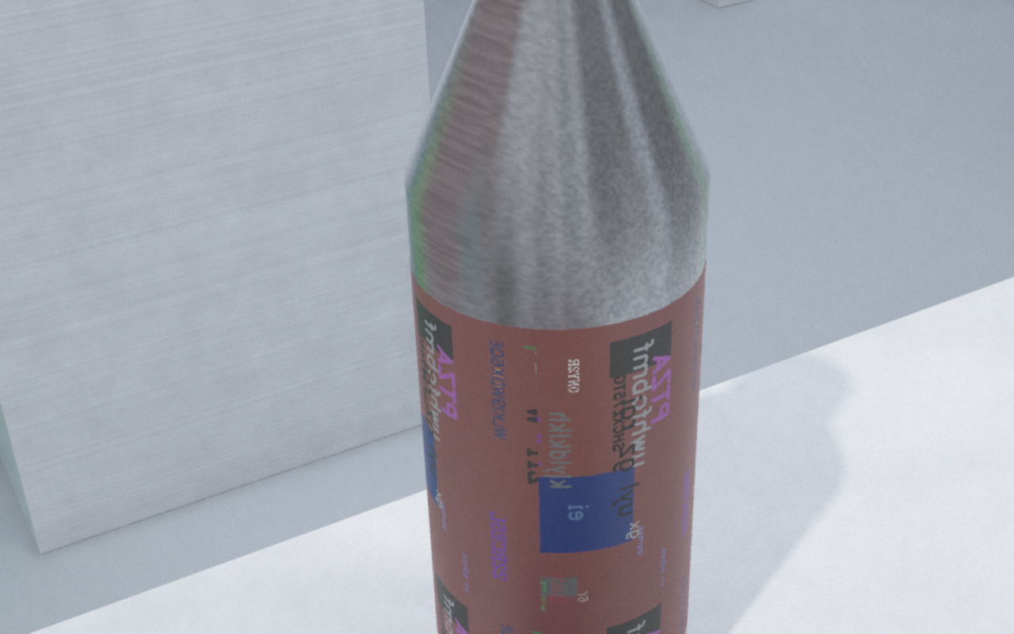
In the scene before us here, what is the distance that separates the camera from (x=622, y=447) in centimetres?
26.3

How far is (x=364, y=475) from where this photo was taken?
5.148ft

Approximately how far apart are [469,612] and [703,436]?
0.432 feet

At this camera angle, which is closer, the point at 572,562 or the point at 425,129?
the point at 425,129

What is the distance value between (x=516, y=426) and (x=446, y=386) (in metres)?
0.016

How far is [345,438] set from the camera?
5.239 ft

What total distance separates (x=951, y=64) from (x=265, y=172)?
5.453 ft

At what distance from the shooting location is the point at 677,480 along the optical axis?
0.279 m

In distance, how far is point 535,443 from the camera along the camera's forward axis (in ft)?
0.854

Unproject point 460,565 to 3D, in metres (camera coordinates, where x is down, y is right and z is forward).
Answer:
(0.052, -0.010, 0.287)

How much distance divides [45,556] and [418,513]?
119.9cm

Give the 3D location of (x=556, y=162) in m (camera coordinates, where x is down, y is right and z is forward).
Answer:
(-0.026, 0.008, 0.236)

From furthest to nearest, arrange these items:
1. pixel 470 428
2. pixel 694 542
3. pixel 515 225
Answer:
pixel 694 542 > pixel 470 428 > pixel 515 225

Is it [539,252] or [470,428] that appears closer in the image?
[539,252]

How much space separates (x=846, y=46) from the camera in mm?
2708

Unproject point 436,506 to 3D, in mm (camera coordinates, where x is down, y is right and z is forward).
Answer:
(40, -15, 288)

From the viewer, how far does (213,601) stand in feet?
1.144

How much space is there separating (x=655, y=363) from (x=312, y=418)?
133.0 centimetres

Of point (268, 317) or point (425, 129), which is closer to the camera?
point (425, 129)

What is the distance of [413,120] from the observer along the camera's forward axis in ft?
4.766

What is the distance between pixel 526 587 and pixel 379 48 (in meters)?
1.170

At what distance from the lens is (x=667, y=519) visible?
28.1cm

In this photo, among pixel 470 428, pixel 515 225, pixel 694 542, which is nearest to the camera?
pixel 515 225
